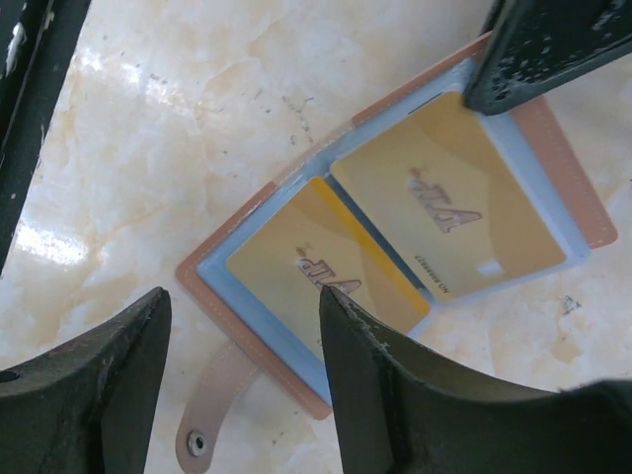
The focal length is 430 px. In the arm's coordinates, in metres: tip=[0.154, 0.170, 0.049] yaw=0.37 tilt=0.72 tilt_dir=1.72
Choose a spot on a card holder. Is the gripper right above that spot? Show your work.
Card holder: at (333, 227)
Going straight down, the gripper lands at: (233, 279)
Offset right in the picture ~ 0.037 m
Offset up in the picture ~ 0.022 m
Picture right, in the arm's axes = (cos(yaw), sin(yaw)) = (cos(0.37), sin(0.37)) = (0.932, 0.362)
Picture up, in the arm's axes = (-sin(yaw), cos(yaw)) = (-0.362, 0.932)
Move = offset right * picture right + offset up * picture up = 0.037 * (0.932, 0.362) + 0.022 * (-0.362, 0.932) = (0.027, 0.034) m
Goal = tip + move = (0.154, 0.170) + (0.027, 0.034) = (0.181, 0.204) m
Length of the move = sqrt(0.027**2 + 0.034**2) = 0.043 m
Lined up (within 0.02 m)? 0.043 >= 0.02, so no
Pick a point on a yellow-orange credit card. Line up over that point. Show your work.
Yellow-orange credit card: at (312, 249)
Going straight down, the gripper lands at: (233, 279)
Offset right in the picture ~ 0.030 m
Offset up in the picture ~ 0.013 m
Picture right, in the arm's axes = (cos(yaw), sin(yaw)) = (cos(0.37), sin(0.37)) = (0.932, 0.362)
Picture up, in the arm's axes = (-sin(yaw), cos(yaw)) = (-0.362, 0.932)
Move = offset right * picture right + offset up * picture up = 0.030 * (0.932, 0.362) + 0.013 * (-0.362, 0.932) = (0.023, 0.023) m
Goal = tip + move = (0.154, 0.170) + (0.023, 0.023) = (0.177, 0.193) m
Length of the move = sqrt(0.023**2 + 0.023**2) = 0.033 m
Lined up to begin with (within 0.02 m)? 0.033 >= 0.02, so no
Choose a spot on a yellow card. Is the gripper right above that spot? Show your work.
Yellow card: at (432, 185)
Going straight down, the gripper lands at: (233, 279)
Offset right in the picture ~ 0.072 m
Offset up in the picture ~ 0.040 m
Picture right, in the arm's axes = (cos(yaw), sin(yaw)) = (cos(0.37), sin(0.37)) = (0.932, 0.362)
Picture up, in the arm's axes = (-sin(yaw), cos(yaw)) = (-0.362, 0.932)
Move = offset right * picture right + offset up * picture up = 0.072 * (0.932, 0.362) + 0.040 * (-0.362, 0.932) = (0.053, 0.063) m
Goal = tip + move = (0.154, 0.170) + (0.053, 0.063) = (0.207, 0.233) m
Length of the move = sqrt(0.053**2 + 0.063**2) = 0.082 m
Lined up (within 0.02 m)? 0.082 >= 0.02, so no
